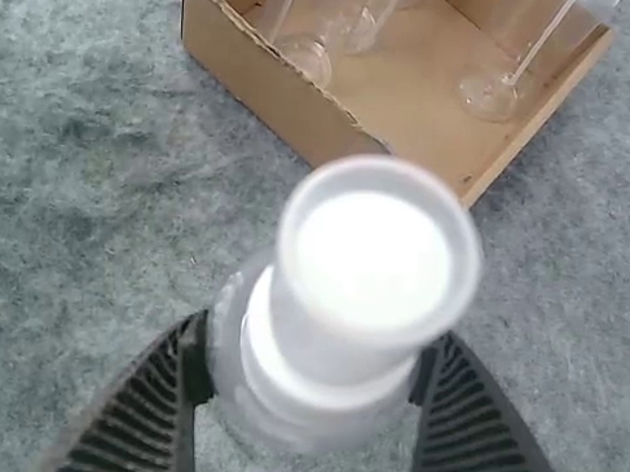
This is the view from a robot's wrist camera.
1. How far from the camera would you say the spot at (120, 396) is, in meters?
about 0.100m
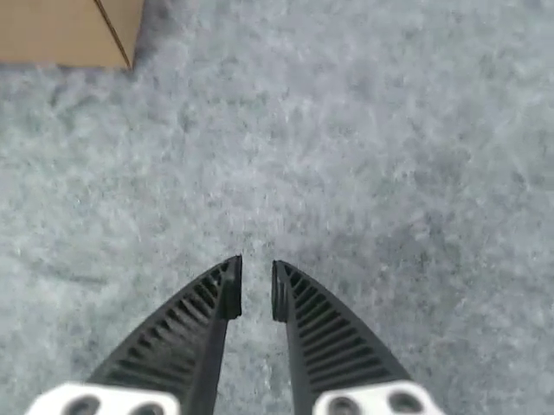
2. How far from the camera would you say the spot at (286, 284) is, in meters?
about 0.118m
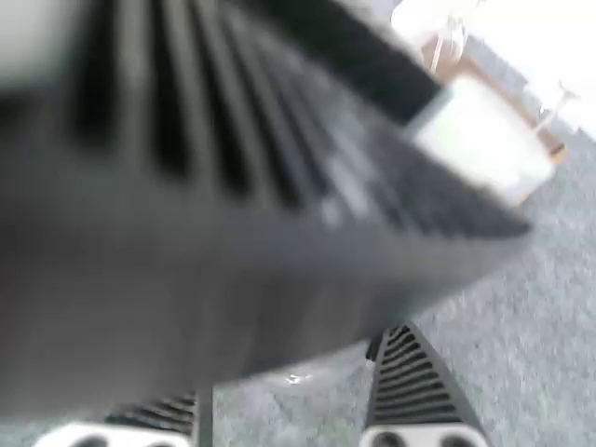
3. How far from the camera would you say the spot at (406, 340) is, in meters?
about 0.107m
